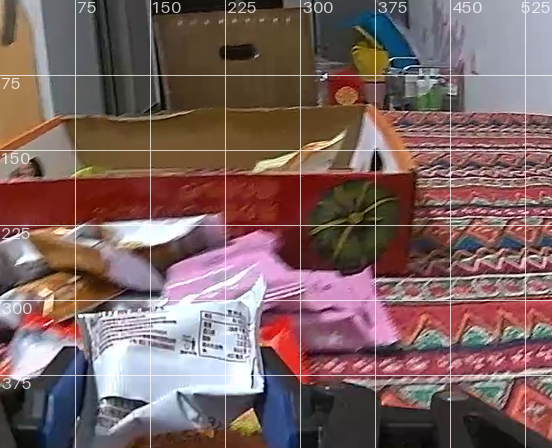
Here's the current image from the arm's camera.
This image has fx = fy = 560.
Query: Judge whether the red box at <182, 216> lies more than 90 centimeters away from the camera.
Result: no
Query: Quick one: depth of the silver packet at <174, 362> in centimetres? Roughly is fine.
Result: The silver packet at <174, 362> sits 12 centimeters from the camera.
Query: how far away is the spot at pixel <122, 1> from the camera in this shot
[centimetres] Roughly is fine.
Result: Relative to the camera, the spot at pixel <122, 1> sits at a depth of 403 centimeters.
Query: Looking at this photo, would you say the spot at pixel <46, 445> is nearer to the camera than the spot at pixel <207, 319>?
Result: yes
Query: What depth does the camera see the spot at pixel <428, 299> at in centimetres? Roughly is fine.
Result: The camera sees the spot at pixel <428, 299> at a depth of 33 centimeters.
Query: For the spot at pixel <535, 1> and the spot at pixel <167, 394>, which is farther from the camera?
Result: From the camera's viewpoint, the farther of the spot at pixel <535, 1> and the spot at pixel <167, 394> is the spot at pixel <535, 1>.
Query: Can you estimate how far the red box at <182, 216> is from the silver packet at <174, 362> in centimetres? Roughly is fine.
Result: The Euclidean distance from the silver packet at <174, 362> to the red box at <182, 216> measures 24 centimeters.
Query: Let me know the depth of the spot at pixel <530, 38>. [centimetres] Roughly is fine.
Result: Looking through the camera, the spot at pixel <530, 38> is about 143 centimeters away.
